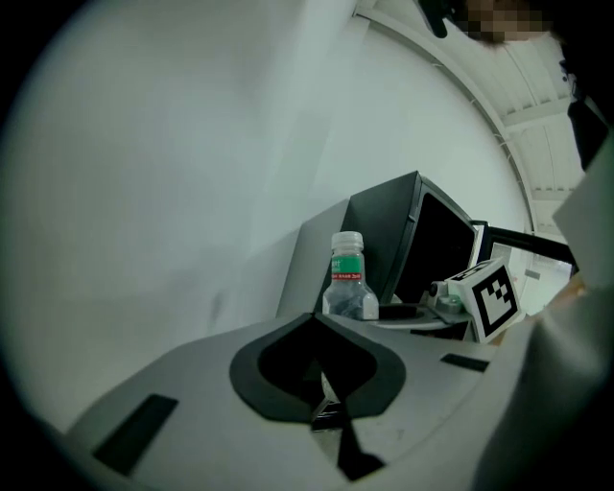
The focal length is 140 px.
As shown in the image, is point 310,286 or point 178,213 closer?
point 178,213

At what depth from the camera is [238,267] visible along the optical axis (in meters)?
0.490

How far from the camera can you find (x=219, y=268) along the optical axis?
1.551 feet

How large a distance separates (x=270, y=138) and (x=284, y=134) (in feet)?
0.187

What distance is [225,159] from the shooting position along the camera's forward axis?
42.2 cm

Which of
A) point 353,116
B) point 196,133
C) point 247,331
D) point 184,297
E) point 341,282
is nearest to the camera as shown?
point 247,331

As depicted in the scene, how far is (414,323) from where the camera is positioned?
0.364 feet

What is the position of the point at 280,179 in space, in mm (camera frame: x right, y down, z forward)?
(-110, -231, 489)

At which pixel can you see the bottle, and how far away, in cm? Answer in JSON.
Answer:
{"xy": [347, 282], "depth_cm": 15.4}

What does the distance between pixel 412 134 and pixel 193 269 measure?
48.83 inches

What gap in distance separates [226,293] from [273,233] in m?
0.298

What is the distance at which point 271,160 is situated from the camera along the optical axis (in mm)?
458

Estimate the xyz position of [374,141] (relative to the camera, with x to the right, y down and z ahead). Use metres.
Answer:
(0.304, -0.493, 0.578)

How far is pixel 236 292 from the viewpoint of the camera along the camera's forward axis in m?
0.502

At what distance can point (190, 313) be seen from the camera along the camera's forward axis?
0.462 m

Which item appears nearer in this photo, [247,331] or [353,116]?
[247,331]

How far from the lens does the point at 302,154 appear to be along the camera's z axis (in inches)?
19.30

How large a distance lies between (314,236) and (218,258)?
15.10 inches
